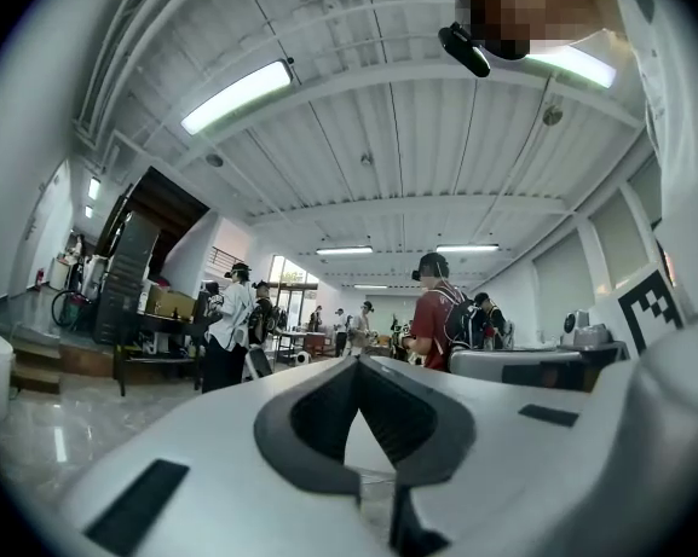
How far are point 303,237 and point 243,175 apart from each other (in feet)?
6.561

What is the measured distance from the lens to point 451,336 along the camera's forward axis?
0.809 meters

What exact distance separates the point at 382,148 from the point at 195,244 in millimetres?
3299

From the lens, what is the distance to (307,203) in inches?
106.58

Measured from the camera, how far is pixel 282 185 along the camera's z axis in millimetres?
2312

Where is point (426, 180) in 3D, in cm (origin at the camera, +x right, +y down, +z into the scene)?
(96.7, -122.4, 200.4)

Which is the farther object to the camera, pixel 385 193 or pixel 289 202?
pixel 289 202

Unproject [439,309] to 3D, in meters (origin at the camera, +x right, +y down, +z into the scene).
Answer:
(0.460, 0.164, 0.869)

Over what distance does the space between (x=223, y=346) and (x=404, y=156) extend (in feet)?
8.645

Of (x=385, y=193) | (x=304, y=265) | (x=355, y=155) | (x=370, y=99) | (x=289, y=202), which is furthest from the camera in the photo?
(x=304, y=265)

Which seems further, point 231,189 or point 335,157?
point 231,189

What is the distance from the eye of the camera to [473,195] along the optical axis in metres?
2.050

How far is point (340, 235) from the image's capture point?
3622 millimetres

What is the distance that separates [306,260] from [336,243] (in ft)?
3.478

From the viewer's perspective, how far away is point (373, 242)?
3.784 meters

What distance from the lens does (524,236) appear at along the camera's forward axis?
272.2 cm

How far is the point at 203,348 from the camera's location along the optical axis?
2297mm

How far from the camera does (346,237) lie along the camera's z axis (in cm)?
369.2

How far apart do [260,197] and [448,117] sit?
2693 millimetres

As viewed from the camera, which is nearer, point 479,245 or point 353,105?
point 353,105

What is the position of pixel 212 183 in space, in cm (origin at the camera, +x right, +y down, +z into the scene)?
(-204.6, -139.5, 216.5)

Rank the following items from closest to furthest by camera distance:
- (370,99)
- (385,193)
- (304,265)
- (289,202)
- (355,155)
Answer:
(370,99) < (355,155) < (385,193) < (289,202) < (304,265)

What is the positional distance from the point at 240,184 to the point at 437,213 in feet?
9.949
